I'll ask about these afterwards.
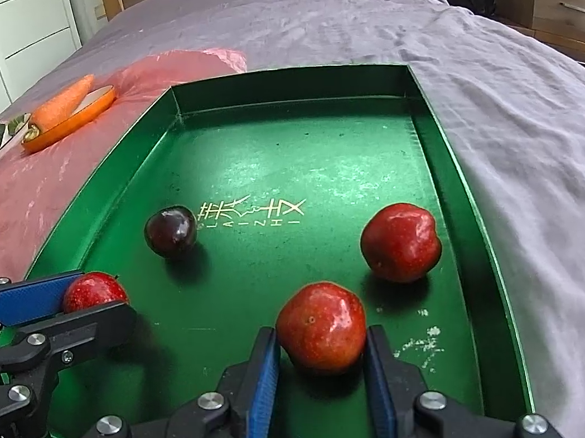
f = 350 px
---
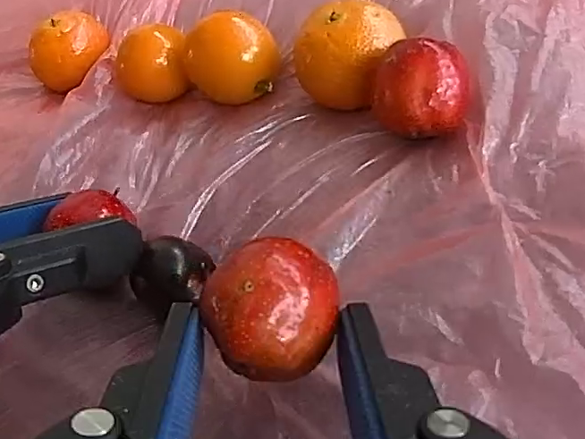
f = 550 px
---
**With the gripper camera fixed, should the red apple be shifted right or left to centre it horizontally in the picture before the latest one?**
Right.

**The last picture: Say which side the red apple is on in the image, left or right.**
Right.

